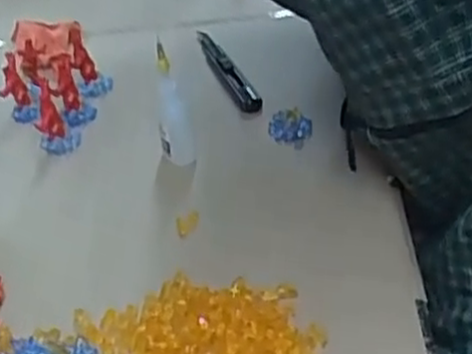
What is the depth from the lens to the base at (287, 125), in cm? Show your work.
Opposite edges: (268, 127), (312, 127)
Real size across the view ≈ 3.4 cm
Apparent size = 312 - 268 = 44 px
Focal length ≈ 780 px
Distance from the camera = focal length × real size / apparent size = 780 × 3.4 / 44 = 60.3 cm
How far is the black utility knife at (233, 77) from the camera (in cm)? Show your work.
Opposite edges: (196, 31), (258, 112)
Real size across the view ≈ 9.0 cm
Apparent size = √((258 - 196)² + (112 - 31)²) = 102 px
Distance from the camera = focal length × real size / apparent size = 780 × 9.0 / 102 = 68.8 cm
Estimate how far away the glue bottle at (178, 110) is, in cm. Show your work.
Opposite edges: (158, 37), (177, 165)
Real size across the view ≈ 9.4 cm
Apparent size = √((177 - 158)² + (165 - 37)²) = 129 px
Distance from the camera = focal length × real size / apparent size = 780 × 9.4 / 129 = 56.8 cm
